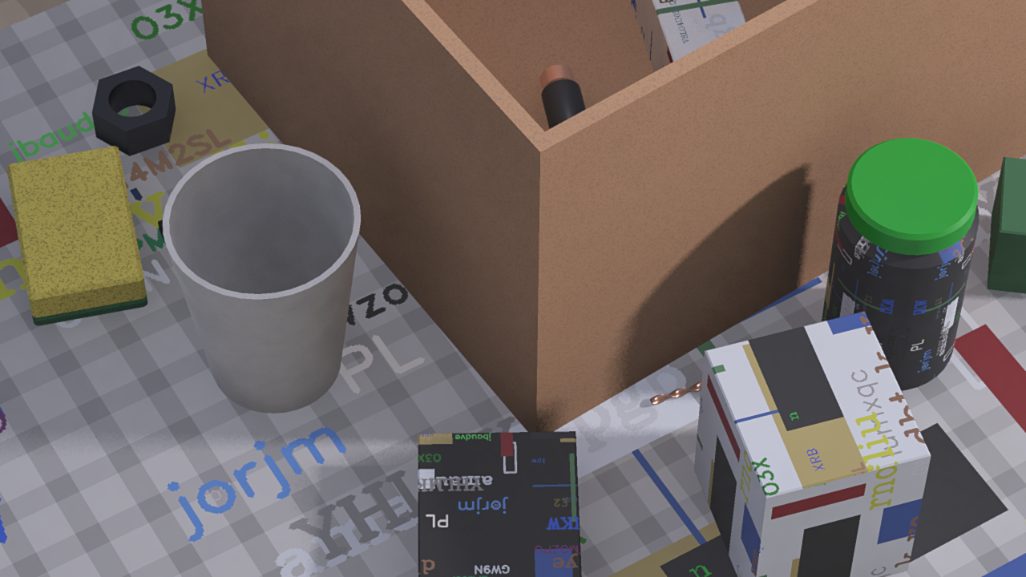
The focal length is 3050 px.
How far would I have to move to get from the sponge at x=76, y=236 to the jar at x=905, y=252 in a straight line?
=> Estimated: 0.41 meters.
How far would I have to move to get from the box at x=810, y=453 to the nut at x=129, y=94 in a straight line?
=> Estimated: 0.44 meters.
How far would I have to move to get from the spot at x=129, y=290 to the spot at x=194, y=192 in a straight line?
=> Estimated: 0.09 meters.
